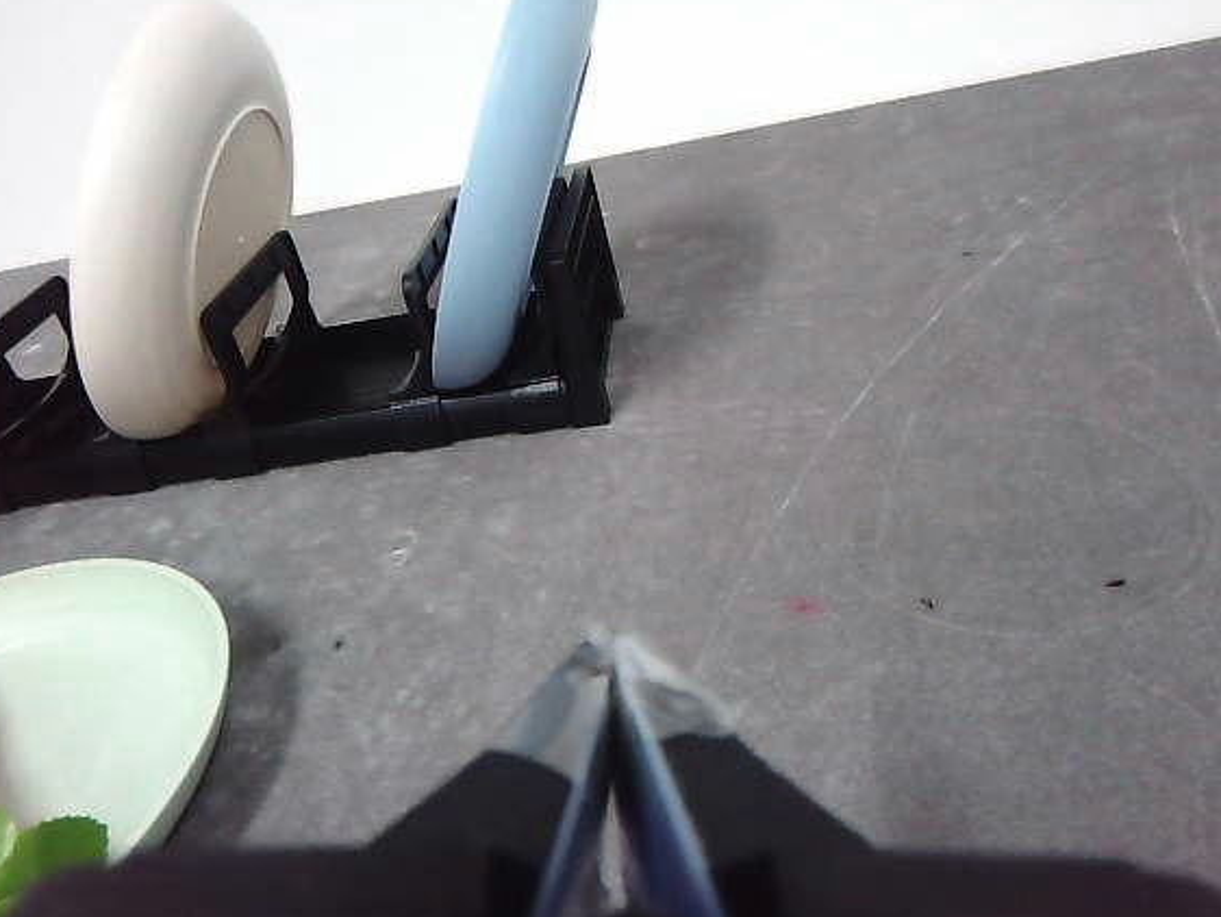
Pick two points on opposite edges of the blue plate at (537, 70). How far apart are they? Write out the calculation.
Physical span ≈ 3.1 cm
Edge pixels: (470, 159), (550, 180)
Apparent span = sqrt((550 - 470)^2 + (180 - 159)^2) = 83 px
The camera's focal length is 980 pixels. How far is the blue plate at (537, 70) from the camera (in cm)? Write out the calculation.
Distance from the camera = focal length * physical span / apparent span = 980 * 3.1 / 83 = 36.6 cm
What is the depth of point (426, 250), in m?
0.431
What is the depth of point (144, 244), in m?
0.373
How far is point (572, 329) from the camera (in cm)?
41.2
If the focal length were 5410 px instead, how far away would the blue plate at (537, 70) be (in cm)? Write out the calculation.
Distance from the camera = focal length * physical span / apparent span = 5410 * 3.1 / 83 = 202.1 cm
